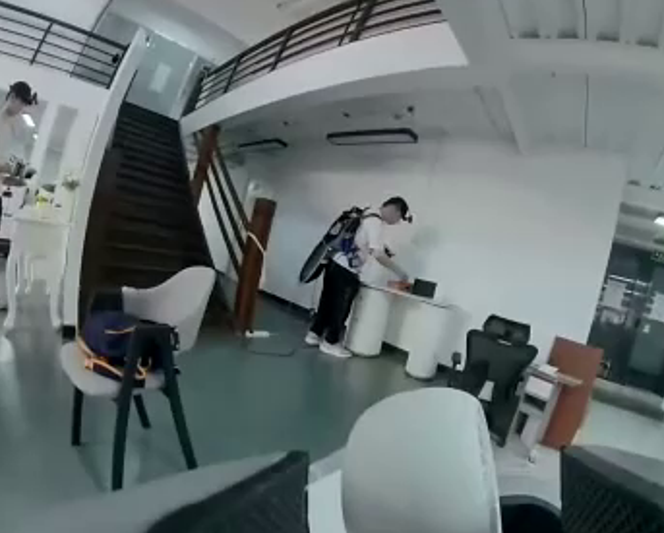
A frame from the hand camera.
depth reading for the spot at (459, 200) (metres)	2.78
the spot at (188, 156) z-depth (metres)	4.77
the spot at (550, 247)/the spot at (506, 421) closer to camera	spot at (506, 421)
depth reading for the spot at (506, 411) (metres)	1.83
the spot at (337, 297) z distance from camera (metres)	2.81
